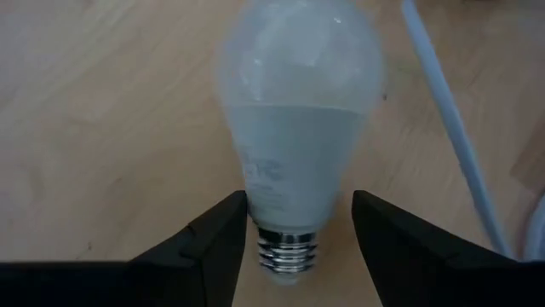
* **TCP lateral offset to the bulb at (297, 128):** left: 0.2 cm
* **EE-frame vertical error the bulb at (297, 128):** up: 3.0 cm
